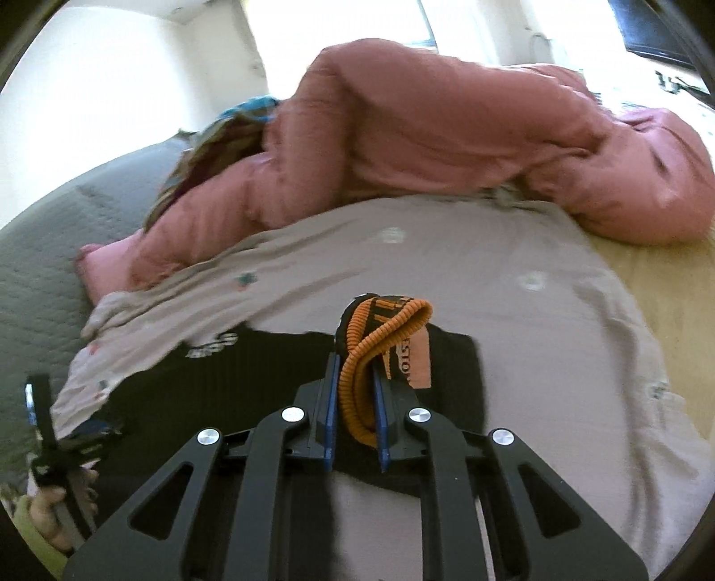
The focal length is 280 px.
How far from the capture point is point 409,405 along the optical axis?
8.1 cm

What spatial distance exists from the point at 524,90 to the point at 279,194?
0.483 m

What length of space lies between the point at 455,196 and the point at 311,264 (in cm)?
30.0

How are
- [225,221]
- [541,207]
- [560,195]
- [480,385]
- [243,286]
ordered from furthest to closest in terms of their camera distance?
[225,221]
[243,286]
[541,207]
[560,195]
[480,385]

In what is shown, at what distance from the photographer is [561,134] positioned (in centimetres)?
28.0

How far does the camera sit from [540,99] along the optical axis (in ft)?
0.828

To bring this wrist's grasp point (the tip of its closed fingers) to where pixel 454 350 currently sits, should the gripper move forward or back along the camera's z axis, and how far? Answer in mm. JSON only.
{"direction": "forward", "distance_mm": 106}

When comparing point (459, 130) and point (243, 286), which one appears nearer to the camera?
point (459, 130)

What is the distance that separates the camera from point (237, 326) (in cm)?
39.2

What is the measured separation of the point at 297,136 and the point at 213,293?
35.3 cm

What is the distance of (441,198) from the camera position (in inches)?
19.23

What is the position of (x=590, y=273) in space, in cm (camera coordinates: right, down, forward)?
(28.4, -2.4, 24.0)

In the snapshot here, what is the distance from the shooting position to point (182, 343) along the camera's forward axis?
1.301 ft

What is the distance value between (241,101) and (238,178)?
2.351 meters

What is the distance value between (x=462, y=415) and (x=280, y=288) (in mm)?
341

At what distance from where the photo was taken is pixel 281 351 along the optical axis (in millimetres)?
327

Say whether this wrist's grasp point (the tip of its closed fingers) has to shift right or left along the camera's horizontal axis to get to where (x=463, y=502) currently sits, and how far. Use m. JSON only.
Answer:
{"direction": "right", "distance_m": 0.021}

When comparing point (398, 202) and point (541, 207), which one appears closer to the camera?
point (541, 207)

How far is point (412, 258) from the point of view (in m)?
0.396

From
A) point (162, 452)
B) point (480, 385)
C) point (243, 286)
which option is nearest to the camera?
point (480, 385)

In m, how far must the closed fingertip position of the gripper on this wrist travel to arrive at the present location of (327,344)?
0.190

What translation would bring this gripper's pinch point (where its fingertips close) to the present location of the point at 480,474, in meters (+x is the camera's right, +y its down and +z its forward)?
(0.033, 0.013, -0.072)

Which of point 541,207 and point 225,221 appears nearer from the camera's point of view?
point 541,207

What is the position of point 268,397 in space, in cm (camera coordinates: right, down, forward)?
(-9.5, 11.4, 27.5)

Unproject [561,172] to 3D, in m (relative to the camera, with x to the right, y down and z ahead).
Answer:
(0.321, -0.188, 0.306)

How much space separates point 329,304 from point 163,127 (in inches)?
86.62

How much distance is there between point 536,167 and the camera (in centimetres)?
35.4
